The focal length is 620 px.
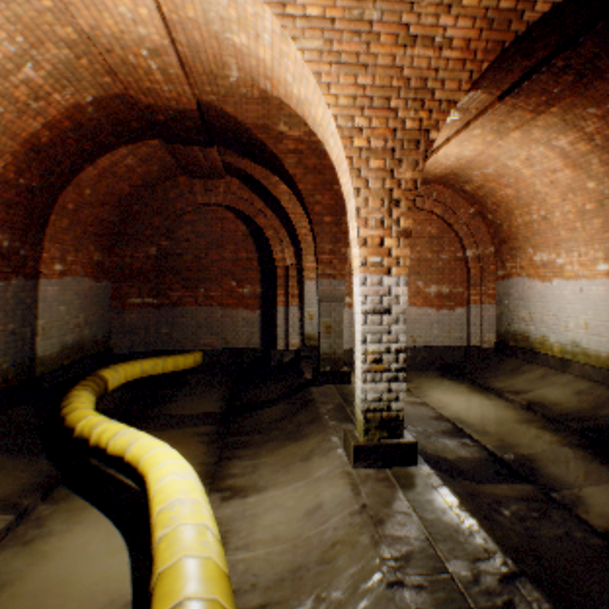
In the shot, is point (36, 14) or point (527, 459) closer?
point (36, 14)

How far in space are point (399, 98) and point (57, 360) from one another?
28.4 feet

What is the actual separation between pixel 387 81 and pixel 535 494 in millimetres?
4180

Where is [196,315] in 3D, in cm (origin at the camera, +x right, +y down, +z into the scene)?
(-262, 24, 1624)

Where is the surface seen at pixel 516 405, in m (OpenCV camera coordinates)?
(3.88, 1.81, 10.98)

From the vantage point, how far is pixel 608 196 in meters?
9.82

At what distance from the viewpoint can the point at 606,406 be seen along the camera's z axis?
945cm

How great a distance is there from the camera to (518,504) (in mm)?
5652

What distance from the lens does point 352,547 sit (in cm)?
429

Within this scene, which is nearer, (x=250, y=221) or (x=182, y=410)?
(x=182, y=410)

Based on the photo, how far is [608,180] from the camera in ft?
31.5

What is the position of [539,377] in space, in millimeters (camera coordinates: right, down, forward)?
(4812, 1475, 12225)

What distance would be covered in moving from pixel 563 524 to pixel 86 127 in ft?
27.3

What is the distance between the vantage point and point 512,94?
797cm

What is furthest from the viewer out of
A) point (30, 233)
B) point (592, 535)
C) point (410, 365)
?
point (410, 365)

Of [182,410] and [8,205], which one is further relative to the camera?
[182,410]

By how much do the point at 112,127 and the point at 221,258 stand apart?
20.8 ft

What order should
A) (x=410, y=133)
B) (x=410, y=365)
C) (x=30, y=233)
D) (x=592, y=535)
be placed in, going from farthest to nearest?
(x=410, y=365) > (x=30, y=233) > (x=410, y=133) > (x=592, y=535)

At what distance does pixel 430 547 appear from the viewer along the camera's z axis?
407 centimetres

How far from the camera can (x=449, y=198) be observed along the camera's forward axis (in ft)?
51.4

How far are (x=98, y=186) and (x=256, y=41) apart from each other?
23.7 feet

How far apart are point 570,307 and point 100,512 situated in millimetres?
9208

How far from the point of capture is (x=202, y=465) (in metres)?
7.89
